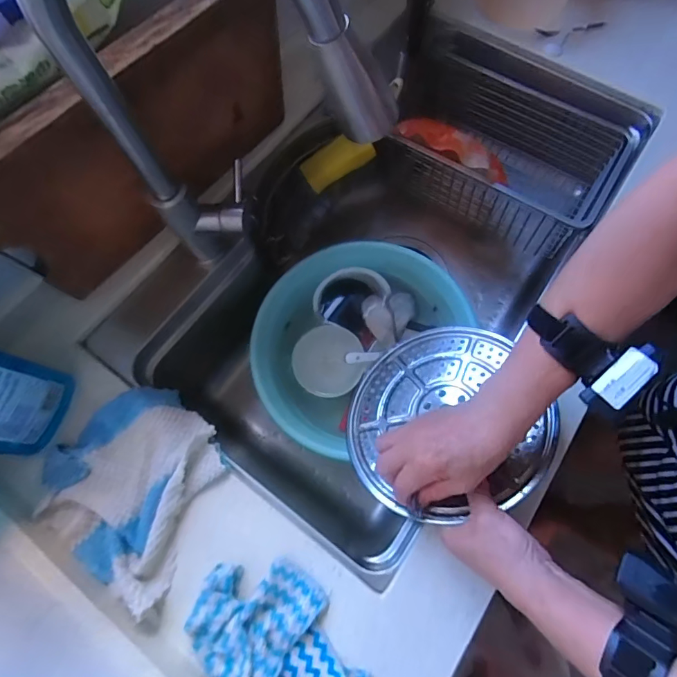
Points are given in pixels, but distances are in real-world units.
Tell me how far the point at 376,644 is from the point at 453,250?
605 mm

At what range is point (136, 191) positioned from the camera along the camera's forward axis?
49.2cm

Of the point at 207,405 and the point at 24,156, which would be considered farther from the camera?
the point at 207,405

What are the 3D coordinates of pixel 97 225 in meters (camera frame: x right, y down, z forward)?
(-0.255, -0.125, 0.486)

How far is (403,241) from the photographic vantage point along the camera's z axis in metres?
0.822

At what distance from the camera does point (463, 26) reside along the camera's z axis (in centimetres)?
69.5

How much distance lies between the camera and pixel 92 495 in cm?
48.9

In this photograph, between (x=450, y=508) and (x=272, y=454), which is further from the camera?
(x=272, y=454)

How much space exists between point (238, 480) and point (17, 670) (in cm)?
20.2

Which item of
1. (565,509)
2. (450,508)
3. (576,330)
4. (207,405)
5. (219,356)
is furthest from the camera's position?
(565,509)

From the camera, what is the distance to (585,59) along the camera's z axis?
644 mm

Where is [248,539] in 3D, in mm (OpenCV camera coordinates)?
(-89, 203, 490)

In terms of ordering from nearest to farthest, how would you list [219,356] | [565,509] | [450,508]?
[450,508] → [219,356] → [565,509]

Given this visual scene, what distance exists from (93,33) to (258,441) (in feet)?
1.763

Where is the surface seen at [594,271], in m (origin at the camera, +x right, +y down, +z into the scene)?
(0.201, -0.053, 0.323)

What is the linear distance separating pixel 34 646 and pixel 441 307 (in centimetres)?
59.1

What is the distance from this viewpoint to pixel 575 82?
2.148ft

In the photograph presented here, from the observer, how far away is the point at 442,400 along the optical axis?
513 mm

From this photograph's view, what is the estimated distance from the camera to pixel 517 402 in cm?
37.1

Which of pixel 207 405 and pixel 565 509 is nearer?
pixel 207 405

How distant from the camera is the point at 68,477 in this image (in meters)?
0.494

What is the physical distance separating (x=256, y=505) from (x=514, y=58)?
0.772m

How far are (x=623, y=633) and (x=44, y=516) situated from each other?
0.531 meters
